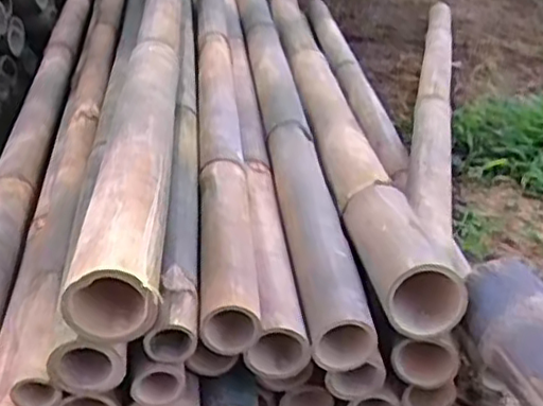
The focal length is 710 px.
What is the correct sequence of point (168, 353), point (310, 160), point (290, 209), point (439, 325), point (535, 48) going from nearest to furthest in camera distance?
point (168, 353) < point (439, 325) < point (290, 209) < point (310, 160) < point (535, 48)

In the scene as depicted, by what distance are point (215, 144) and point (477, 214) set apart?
57.2 centimetres

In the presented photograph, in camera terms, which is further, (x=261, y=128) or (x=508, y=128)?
(x=508, y=128)

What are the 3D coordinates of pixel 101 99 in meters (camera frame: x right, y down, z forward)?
(-0.279, -0.170, 1.145)

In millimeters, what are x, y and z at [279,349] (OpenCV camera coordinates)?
(8, 146, 709)

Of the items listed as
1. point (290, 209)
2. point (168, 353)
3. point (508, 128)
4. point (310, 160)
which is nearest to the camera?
point (168, 353)

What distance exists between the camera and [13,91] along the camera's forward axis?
5.762 ft

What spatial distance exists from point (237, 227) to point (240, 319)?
0.139 metres

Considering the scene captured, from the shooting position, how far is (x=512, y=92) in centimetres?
167.4

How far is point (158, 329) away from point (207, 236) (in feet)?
0.506

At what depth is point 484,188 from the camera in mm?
1349

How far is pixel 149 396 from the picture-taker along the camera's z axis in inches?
26.07

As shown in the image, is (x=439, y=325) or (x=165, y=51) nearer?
(x=439, y=325)

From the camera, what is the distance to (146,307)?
22.80 inches

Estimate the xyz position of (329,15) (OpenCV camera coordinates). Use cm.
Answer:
(17.4, -56.5, 211.8)

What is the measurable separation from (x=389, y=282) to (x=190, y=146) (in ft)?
1.168

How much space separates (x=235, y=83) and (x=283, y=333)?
0.659 meters

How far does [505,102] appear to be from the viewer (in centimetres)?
158.8

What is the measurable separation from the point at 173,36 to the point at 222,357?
2.051 ft

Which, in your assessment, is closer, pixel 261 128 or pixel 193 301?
pixel 193 301

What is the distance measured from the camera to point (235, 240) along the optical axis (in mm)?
760

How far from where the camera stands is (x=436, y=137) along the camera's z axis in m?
1.244

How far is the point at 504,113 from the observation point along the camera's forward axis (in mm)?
1518
